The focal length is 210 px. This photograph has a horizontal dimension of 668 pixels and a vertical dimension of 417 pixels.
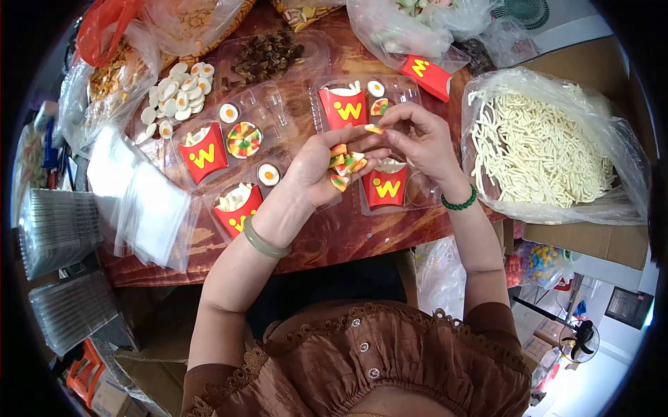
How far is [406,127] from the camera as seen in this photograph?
27.6cm

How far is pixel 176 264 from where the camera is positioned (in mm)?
295

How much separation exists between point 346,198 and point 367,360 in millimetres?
244

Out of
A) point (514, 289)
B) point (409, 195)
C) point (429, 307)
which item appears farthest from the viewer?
point (514, 289)

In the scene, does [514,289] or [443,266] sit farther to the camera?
[514,289]

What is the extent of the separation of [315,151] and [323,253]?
18.4 cm

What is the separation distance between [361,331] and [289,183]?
7.33 inches

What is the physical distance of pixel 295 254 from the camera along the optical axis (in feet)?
1.12

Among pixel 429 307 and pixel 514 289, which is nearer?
pixel 429 307

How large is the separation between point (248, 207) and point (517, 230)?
59.19 inches

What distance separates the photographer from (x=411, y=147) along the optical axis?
25.3 cm

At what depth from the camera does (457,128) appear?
1.265 feet

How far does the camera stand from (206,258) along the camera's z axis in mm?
311

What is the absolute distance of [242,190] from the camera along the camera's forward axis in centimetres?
30.5

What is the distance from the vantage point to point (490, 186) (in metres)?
0.42

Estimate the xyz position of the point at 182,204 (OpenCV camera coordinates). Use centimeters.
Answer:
(-26.3, -1.4, 28.9)

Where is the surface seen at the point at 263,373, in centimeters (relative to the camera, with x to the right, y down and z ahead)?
(-7.1, 15.0, 14.8)

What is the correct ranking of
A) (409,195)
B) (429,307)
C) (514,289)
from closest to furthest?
(409,195)
(429,307)
(514,289)

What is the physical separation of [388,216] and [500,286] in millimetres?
238

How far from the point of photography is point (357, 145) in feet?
0.94

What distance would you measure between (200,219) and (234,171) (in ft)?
0.33

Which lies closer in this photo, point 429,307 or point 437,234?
point 437,234

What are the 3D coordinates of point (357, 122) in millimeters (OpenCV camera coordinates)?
(30, -145, 320)
